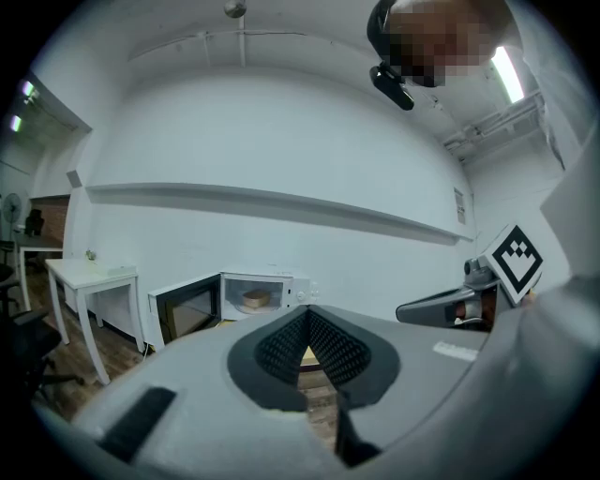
(1) Compute the norm of the vector from the spot at x=287, y=210 to the container near x=255, y=299. Roughly is fine.
Solution: around 27 inches
(2) How far is the dark door pane near x=188, y=312 from where the picture was taken? Roughly is fine.
Solution: around 15 inches
(3) Which object lies further away from the lens, the spot at x=282, y=167 or the spot at x=393, y=148?
Solution: the spot at x=393, y=148
(4) hey which is further back, the microwave near x=299, y=292 or the spot at x=223, y=129
Solution: the spot at x=223, y=129
(5) What's the depth to the container near x=255, y=299? Roughly is fine.
Solution: around 28 inches
(6) Is the separation between the spot at x=287, y=210 and the camera under 20 inches?
Solution: no
